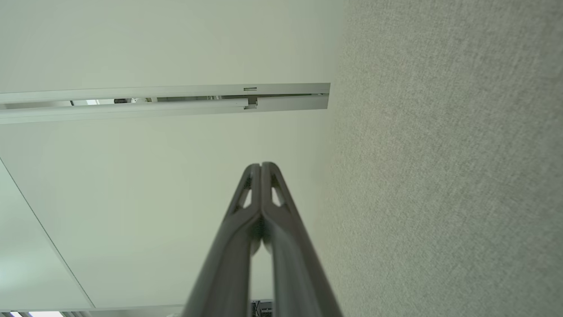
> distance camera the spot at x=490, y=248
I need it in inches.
Maybe 6.5 in.
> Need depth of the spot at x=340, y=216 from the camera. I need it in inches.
The depth is 15.1 in.
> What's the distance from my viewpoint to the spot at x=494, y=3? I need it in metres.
0.149 m.
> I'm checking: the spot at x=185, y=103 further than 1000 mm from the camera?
no
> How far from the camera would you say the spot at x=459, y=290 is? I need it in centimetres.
Estimated at 18.9 cm.
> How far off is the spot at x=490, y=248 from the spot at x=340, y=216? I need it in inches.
About 8.8 in apart.
